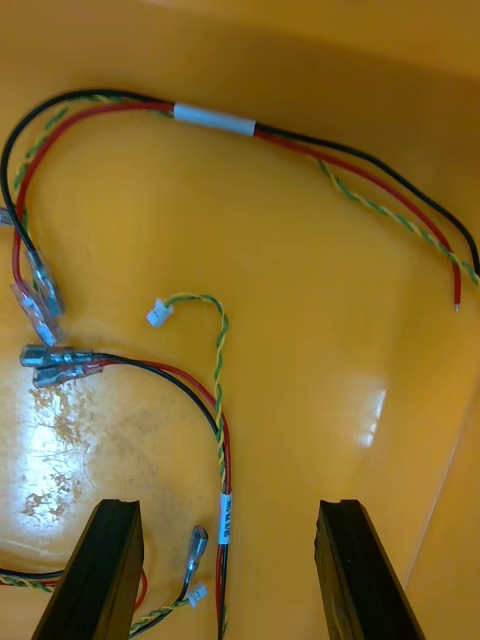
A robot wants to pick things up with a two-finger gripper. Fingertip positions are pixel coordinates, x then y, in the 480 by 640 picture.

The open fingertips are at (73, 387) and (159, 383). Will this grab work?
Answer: No

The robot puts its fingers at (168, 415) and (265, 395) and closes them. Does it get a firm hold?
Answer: Yes

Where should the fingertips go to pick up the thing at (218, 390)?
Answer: [[183, 421], [252, 416]]

